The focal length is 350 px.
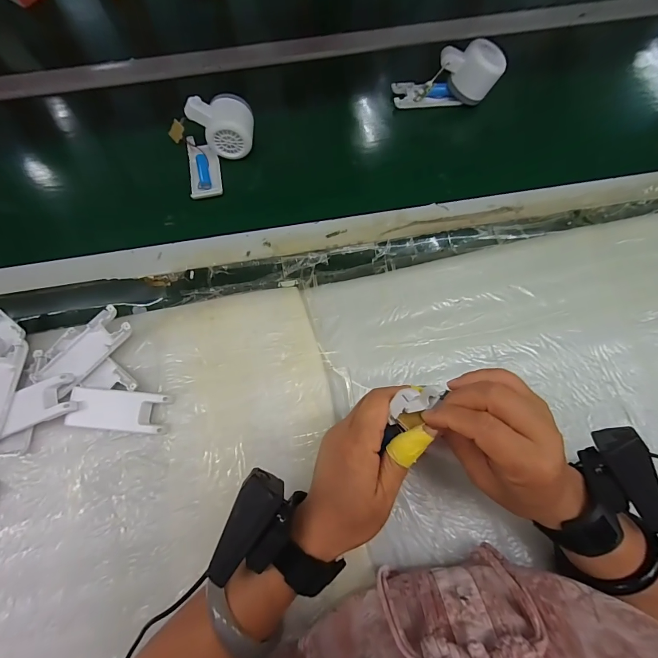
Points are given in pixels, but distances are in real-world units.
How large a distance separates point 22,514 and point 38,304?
0.715ft

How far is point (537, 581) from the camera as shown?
0.247 metres

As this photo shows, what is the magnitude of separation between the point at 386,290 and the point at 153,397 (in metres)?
0.274

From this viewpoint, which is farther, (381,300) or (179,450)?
(381,300)

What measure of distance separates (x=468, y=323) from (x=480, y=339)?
22 mm

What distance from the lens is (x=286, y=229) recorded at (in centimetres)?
43.4

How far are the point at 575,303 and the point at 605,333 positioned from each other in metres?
0.043

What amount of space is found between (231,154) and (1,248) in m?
0.355

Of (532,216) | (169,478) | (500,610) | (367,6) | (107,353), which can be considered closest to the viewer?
(500,610)

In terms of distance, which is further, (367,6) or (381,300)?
(367,6)

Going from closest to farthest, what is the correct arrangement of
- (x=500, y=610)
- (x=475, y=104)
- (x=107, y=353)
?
(x=500, y=610) → (x=107, y=353) → (x=475, y=104)

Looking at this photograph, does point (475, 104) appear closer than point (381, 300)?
No

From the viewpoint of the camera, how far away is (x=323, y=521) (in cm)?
24.2

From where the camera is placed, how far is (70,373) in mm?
346

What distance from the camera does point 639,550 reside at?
0.253 metres

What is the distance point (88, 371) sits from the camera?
358mm

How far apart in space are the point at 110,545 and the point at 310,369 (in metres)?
0.242

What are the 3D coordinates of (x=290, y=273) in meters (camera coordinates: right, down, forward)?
(-0.046, -0.066, 0.411)

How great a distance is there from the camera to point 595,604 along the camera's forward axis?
234mm

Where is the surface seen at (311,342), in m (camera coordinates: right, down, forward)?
(-0.020, 0.015, 0.376)

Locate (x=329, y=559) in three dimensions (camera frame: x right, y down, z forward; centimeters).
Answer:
(0.0, 16.2, 24.3)

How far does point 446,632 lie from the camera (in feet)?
0.756

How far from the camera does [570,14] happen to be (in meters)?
0.559
